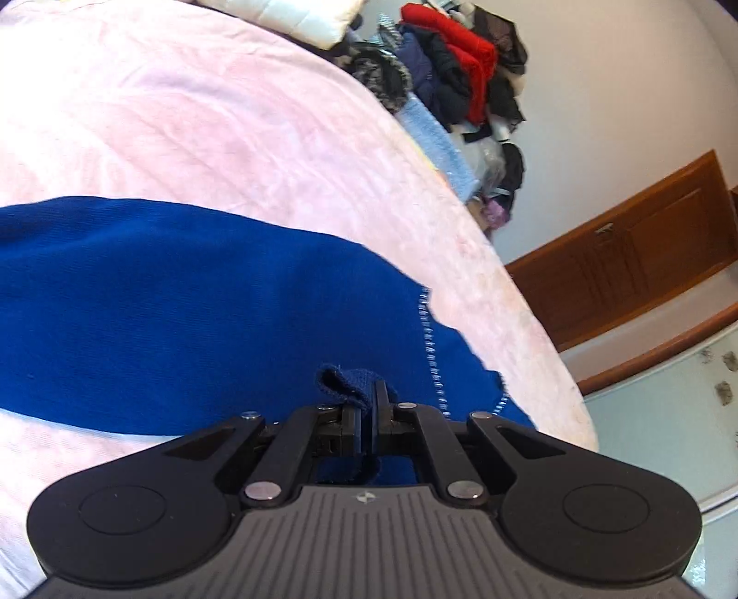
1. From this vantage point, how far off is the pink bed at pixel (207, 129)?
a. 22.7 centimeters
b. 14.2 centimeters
a.
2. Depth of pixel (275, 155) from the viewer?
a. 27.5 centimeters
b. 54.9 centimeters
a.
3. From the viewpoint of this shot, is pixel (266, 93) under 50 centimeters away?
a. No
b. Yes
b.
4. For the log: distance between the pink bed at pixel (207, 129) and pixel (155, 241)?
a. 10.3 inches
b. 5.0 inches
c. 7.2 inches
b.
